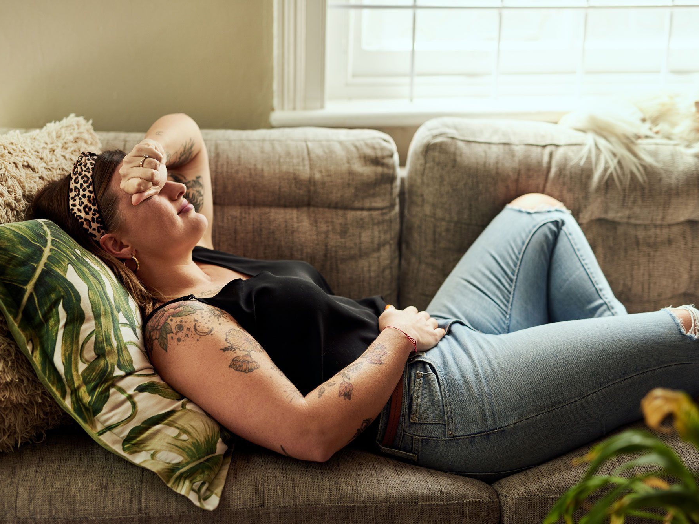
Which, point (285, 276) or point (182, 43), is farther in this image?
point (182, 43)

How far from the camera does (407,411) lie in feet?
3.72

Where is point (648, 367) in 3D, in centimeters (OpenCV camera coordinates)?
(59, 21, 112)

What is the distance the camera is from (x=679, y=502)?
1.60 feet

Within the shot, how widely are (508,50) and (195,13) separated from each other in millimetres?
1159

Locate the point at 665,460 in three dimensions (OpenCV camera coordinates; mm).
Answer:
(268, 168, 484)

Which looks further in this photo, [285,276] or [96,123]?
[96,123]

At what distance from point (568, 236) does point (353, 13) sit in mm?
1113

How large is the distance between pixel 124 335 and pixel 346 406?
1.36 ft

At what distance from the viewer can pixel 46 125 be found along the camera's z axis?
55.8 inches

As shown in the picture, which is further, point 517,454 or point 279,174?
point 279,174

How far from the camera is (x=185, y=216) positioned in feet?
4.11

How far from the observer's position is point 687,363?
44.5 inches

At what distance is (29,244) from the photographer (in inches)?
39.2

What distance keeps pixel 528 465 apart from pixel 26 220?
3.68ft

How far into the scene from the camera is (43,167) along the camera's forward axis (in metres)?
1.25

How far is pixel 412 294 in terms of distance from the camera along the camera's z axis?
1.69 m

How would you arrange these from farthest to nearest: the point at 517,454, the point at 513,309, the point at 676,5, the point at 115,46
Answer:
1. the point at 676,5
2. the point at 115,46
3. the point at 513,309
4. the point at 517,454

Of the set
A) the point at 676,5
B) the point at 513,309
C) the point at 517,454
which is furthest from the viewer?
the point at 676,5

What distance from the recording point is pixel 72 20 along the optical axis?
1660 millimetres

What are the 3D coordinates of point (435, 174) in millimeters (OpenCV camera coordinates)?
(243, -247, 1617)

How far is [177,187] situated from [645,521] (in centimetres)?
114

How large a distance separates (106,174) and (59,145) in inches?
8.5
